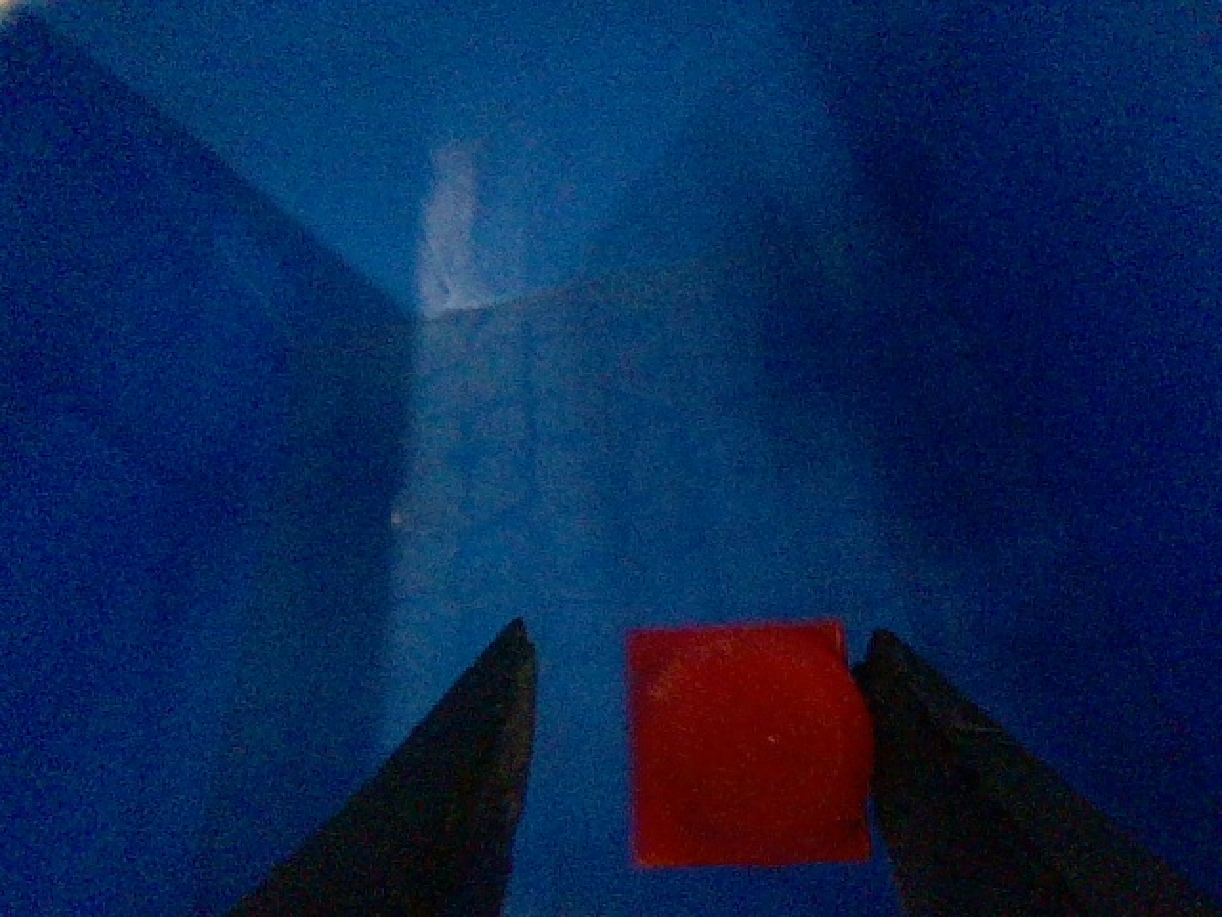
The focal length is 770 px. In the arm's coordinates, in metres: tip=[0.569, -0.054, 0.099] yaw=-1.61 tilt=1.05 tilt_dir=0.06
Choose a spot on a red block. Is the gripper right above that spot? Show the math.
Red block: at (749, 742)
Spot straight below the gripper: (693, 647)
Gap right in the image: about 0.007 m
Gap up in the image: about -0.014 m
Image right, in the arm's axes = (cos(yaw), sin(yaw)) = (cos(-1.61), sin(-1.61)) = (-0.039, -0.999)
Image up, in the arm's axes = (-sin(yaw), cos(yaw)) = (0.999, -0.039)
Move = gap right * image right + gap up * image up = 0.007 * (-0.039, -0.999) + (-0.014) * (0.999, -0.039) = (-0.014, -0.006) m
New position = tip + move = (0.569, -0.054) + (-0.014, -0.006) = (0.555, -0.060) m
Length of the move = sqrt((-0.014)^2 + (-0.006)^2) = 0.015 m
Lined up (within 0.02 m)? 0.015 < 0.02, so yes
